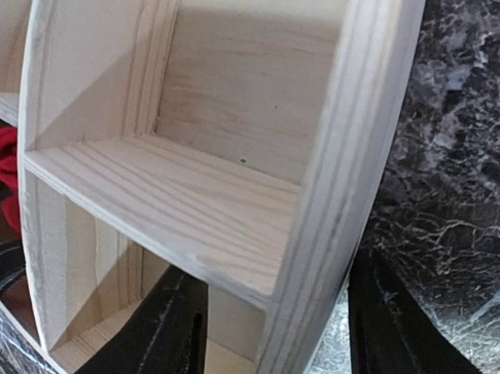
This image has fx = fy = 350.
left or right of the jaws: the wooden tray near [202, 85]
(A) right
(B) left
(B) left
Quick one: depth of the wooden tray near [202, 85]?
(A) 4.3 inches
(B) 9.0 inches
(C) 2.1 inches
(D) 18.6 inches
(A) 4.3 inches
